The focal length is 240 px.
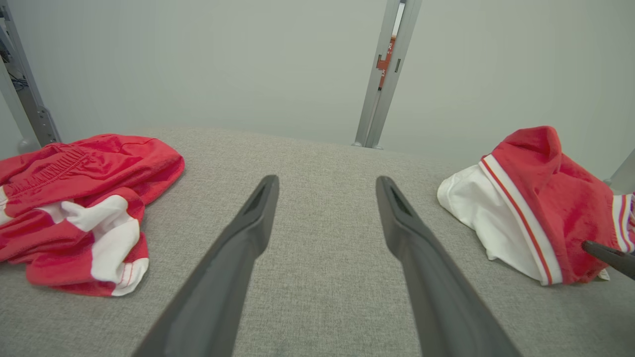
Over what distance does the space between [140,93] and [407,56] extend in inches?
29.95

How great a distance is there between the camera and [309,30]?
0.61 meters

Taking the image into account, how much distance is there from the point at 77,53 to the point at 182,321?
923mm

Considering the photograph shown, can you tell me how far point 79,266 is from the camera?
0.17 m

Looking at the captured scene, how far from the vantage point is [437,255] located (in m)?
0.07

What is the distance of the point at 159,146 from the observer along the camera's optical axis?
29.1cm

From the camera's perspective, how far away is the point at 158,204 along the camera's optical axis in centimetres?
25.1

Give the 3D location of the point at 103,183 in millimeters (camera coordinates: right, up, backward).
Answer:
(-193, -11, -213)

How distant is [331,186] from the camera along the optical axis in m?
0.31

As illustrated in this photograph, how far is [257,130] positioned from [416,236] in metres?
0.73

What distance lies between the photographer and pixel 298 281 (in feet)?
0.66

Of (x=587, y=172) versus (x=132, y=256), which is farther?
(x=587, y=172)

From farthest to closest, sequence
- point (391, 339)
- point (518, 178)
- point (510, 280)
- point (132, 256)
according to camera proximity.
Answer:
1. point (518, 178)
2. point (510, 280)
3. point (132, 256)
4. point (391, 339)

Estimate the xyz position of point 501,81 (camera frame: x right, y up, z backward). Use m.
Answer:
(0.523, 0.255, -0.673)

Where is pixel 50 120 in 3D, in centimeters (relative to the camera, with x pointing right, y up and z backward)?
(-82.8, 15.5, -71.2)

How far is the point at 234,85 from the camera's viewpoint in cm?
68.2

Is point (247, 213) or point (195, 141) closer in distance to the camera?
point (247, 213)

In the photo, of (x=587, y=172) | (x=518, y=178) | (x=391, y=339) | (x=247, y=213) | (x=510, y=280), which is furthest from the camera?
(x=587, y=172)

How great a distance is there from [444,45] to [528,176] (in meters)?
0.52

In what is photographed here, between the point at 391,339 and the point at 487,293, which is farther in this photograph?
the point at 487,293

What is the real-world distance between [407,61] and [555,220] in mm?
541

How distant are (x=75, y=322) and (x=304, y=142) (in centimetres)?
35.3

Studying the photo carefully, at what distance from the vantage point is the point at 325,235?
24.3 cm
